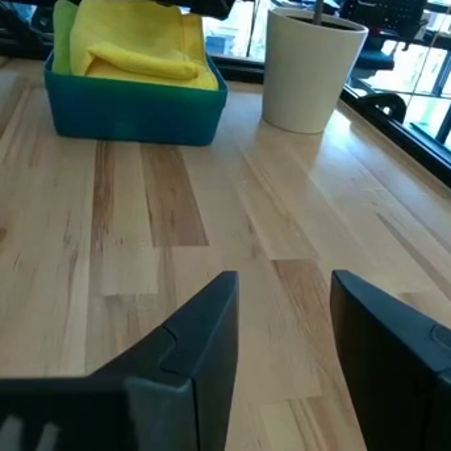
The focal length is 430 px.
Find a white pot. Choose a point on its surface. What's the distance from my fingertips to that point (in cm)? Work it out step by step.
Where the fingertips would meet: at (290, 288), depth ≈ 10.9 cm
White pot: at (310, 50), depth ≈ 50.8 cm
Ahead = object depth - fingertip depth = 50.8 - 10.9 = 39.9 cm
Right of the fingertips ≈ 6.3 cm
Down from the fingertips ≈ -21.5 cm
Straight-line distance = √(ahead² + right² + down²) = √(39.9² + 6.3² + (-21.5)²) = 45.8 cm
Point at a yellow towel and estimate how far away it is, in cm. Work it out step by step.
Location: (134, 41)
Opposite edges: (72, 33), (202, 47)
Span in pixels = √((202 - 72)² + (47 - 33)²) = 131 px
Actual span ≈ 13.2 cm
Distance from the camera = focal length × actual span / span in pixels = 430 × 13.2 / 131 = 43.3 cm
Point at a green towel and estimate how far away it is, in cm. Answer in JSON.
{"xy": [65, 11], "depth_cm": 42.2}
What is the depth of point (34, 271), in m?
0.272
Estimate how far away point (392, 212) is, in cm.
43.5
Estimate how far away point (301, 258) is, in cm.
34.0
